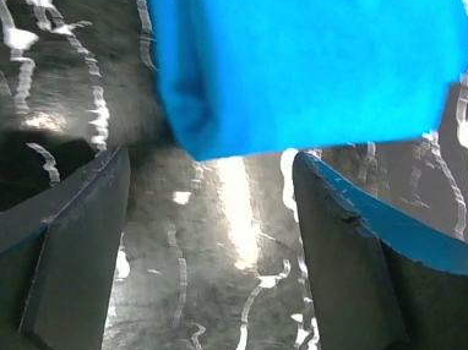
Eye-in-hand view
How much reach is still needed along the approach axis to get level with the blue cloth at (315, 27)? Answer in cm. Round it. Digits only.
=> 7
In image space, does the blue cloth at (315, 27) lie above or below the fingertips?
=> above
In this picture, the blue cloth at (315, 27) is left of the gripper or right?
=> right
